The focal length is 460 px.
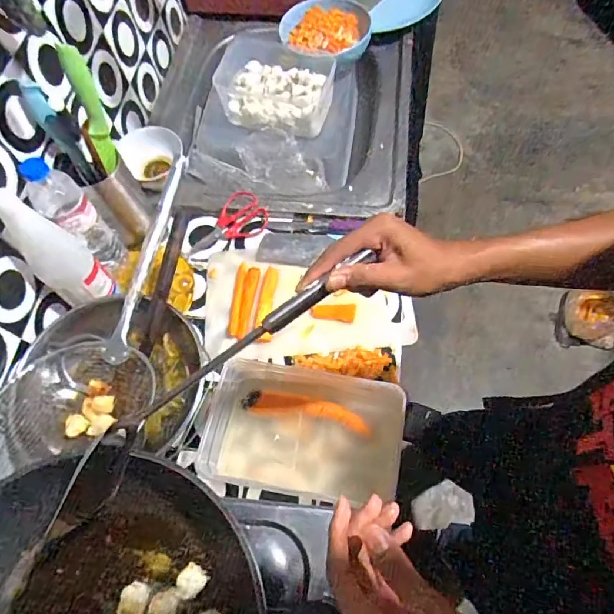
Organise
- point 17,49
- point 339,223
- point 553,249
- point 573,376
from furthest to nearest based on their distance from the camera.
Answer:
point 573,376, point 339,223, point 17,49, point 553,249

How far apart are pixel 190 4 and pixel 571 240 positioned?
101.1 centimetres

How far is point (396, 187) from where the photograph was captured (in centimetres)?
83.3

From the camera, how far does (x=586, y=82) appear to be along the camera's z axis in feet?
7.281

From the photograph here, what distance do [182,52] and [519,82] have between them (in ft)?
5.704

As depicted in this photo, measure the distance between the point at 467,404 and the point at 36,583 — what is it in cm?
132.3

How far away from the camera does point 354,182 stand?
0.844 m

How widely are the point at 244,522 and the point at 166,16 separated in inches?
38.69

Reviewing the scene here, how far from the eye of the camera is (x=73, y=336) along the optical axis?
667mm

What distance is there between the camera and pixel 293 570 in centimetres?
47.1

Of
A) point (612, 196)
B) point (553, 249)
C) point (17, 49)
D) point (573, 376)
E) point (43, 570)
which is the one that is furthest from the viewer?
point (612, 196)

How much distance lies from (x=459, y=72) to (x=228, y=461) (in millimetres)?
2160

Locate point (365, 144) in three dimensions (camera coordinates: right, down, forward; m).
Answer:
(0.113, -0.310, 0.878)

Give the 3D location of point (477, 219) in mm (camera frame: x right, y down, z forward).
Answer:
(764, -391, 2029)

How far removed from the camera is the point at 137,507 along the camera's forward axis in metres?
0.485

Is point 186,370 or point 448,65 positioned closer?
point 186,370

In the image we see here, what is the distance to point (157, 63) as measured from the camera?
96.2 centimetres

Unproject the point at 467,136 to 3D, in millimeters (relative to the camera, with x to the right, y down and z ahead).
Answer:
(751, -792, 2113)

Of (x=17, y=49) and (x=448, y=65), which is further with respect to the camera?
(x=448, y=65)

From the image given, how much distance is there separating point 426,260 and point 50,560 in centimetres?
46.2

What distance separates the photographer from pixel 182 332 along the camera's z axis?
26.71 inches

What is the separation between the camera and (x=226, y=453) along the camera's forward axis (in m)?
0.636
